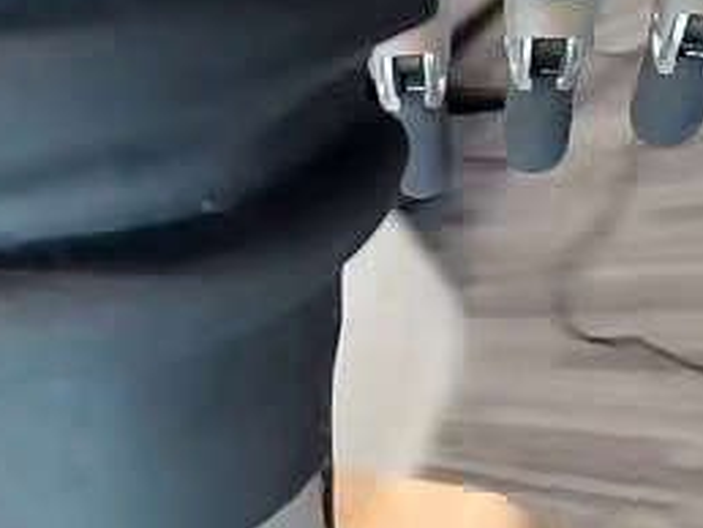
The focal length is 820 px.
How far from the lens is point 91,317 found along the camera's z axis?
5.8 centimetres

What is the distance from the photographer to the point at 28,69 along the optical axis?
5.0cm

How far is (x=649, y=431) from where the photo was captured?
27.16 inches

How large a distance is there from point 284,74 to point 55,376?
0.027 metres

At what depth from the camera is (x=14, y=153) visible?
0.171ft

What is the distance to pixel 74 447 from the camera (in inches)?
2.61

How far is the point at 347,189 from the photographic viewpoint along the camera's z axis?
0.065 metres

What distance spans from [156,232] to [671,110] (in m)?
0.132

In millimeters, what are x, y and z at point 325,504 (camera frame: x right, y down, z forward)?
(-2, 26, 89)

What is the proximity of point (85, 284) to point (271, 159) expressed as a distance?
0.050 ft

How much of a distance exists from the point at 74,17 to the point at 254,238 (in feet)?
0.062

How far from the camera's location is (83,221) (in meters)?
0.056

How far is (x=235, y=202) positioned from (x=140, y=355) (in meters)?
0.013

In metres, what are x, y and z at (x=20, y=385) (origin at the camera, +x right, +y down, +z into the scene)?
(-0.023, 0.009, 0.062)

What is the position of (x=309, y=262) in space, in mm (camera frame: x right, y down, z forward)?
(-3, 0, 63)

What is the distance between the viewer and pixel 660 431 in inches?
26.90

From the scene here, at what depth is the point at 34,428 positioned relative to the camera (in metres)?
0.065
